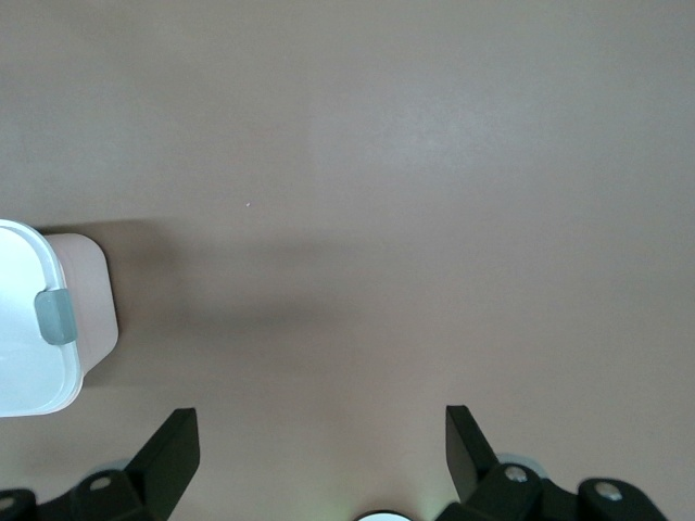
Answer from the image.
Which has the larger depth value, the box @ (x=93, y=300) or the spot at (x=155, y=356)? Return JSON.
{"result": "spot at (x=155, y=356)"}

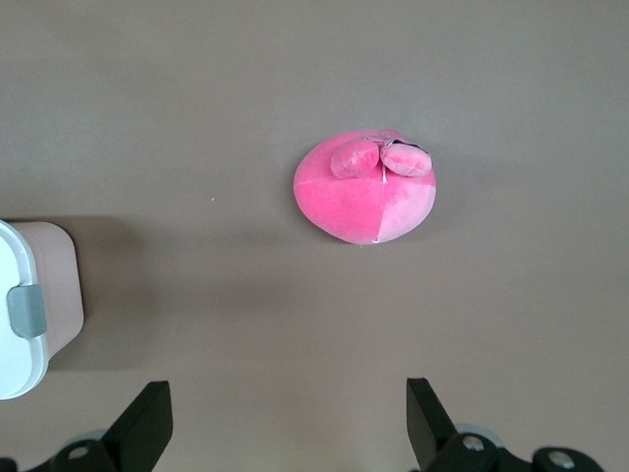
Which has the larger depth value, the box @ (x=8, y=313) or the spot at (x=382, y=418)? Return JSON.
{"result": "spot at (x=382, y=418)"}

